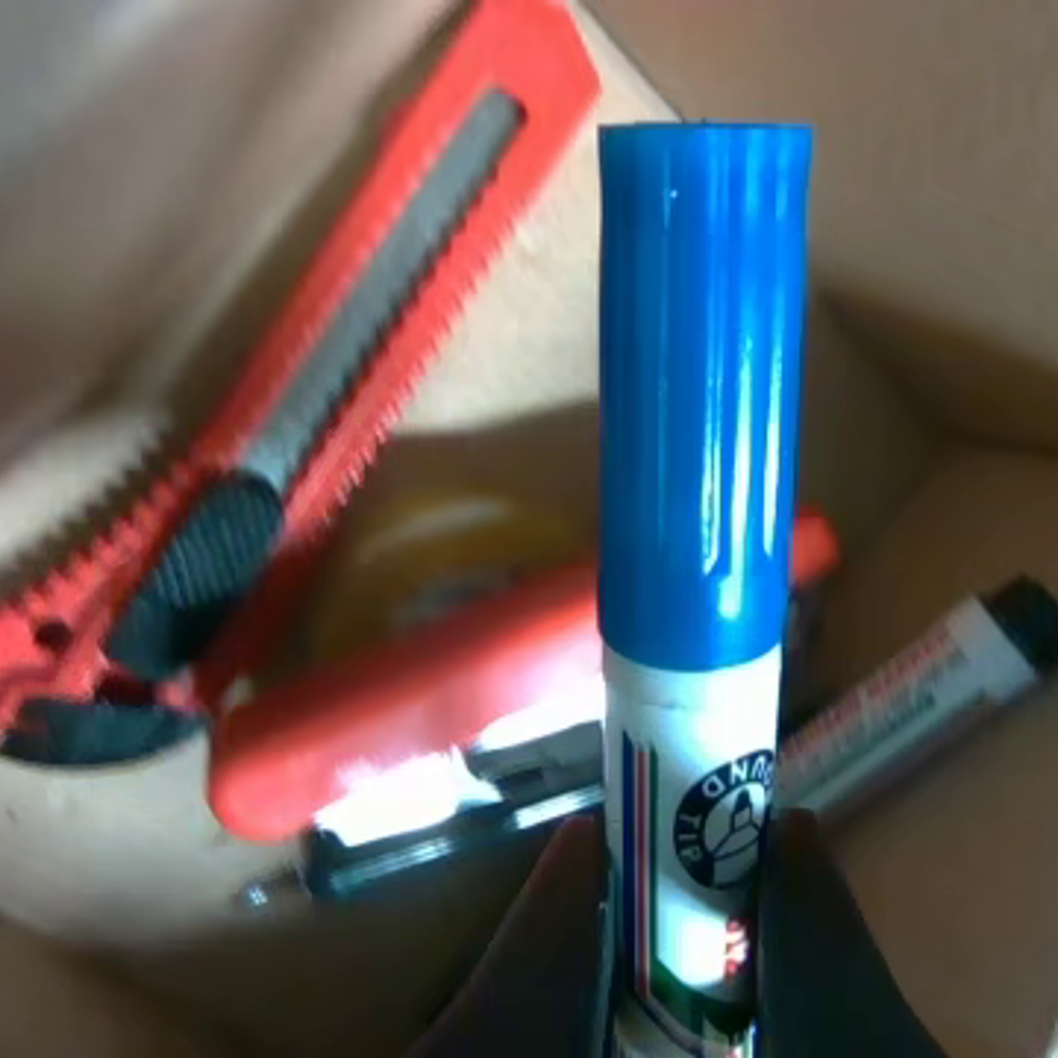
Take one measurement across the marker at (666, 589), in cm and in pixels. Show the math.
Physical span ≈ 1.4 cm
Edge pixels: (601, 589), (786, 589)
Span in pixels = 786 - 601 = 185 px
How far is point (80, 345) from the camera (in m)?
0.149
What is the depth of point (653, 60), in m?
0.164
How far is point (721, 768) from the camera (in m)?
0.076
